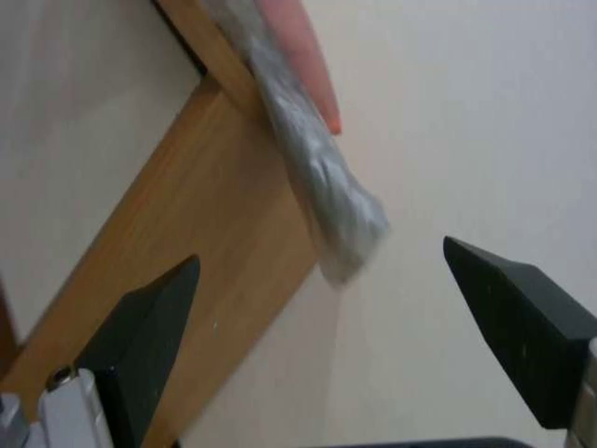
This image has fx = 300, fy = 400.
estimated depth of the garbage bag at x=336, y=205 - 14.8 centimetres
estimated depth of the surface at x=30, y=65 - 18.6 centimetres
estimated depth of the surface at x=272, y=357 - 46.4 centimetres
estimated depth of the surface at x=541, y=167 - 37.7 centimetres
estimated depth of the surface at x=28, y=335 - 17.0 centimetres
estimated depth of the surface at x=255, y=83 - 16.0 centimetres
